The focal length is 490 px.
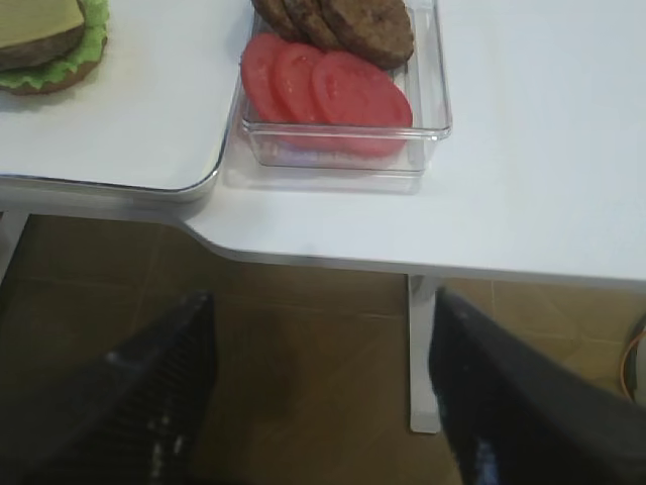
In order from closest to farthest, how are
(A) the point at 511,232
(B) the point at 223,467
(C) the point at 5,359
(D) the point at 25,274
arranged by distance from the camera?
(A) the point at 511,232, (B) the point at 223,467, (C) the point at 5,359, (D) the point at 25,274

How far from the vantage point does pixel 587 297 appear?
136.7 centimetres

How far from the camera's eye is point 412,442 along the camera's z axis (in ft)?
3.786

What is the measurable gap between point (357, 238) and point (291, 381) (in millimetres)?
975

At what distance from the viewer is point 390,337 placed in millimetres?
1274

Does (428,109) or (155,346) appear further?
(428,109)

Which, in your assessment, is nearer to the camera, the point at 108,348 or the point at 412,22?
the point at 412,22

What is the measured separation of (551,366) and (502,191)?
0.282 metres

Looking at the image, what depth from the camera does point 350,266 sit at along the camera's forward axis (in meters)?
0.324

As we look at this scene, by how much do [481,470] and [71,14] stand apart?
0.390m

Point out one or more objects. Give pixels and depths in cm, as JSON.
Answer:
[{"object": "hamburger", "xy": [48, 46], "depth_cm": 34.5}]

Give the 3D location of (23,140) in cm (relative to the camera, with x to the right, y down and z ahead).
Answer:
(-21.4, -6.1, 35.2)

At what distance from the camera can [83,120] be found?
36.2 centimetres

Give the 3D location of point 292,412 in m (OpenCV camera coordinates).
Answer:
(-0.080, 0.443, 1.184)

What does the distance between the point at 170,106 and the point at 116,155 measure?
55 millimetres

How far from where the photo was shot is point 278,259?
322 mm

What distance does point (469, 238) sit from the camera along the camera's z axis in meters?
0.328

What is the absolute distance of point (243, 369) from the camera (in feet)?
4.039
